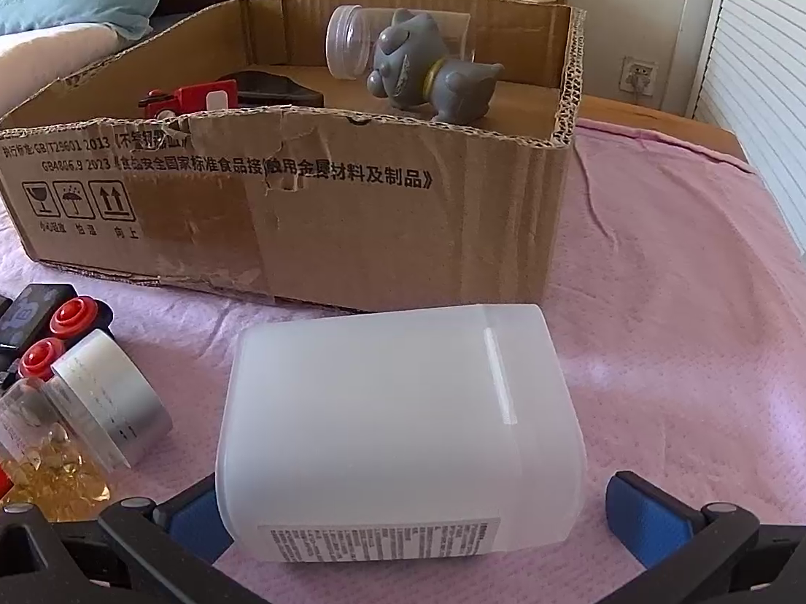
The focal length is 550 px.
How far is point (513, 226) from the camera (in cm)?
15.1
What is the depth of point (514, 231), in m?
0.15
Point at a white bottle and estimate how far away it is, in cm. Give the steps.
Position in the image: (408, 433)
Endpoints: (218, 451), (576, 421)
Span in the image = √((576 - 218)² + (451 - 421)²) = 359 px
Actual span ≈ 7.3 cm
Depth = focal length × actual span / span in the image = 550 × 7.3 / 359 = 11.2 cm
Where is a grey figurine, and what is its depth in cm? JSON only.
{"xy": [416, 71], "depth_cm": 25.7}
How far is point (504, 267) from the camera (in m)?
0.16
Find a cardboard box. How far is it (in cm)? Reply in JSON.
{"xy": [347, 203], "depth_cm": 15.9}
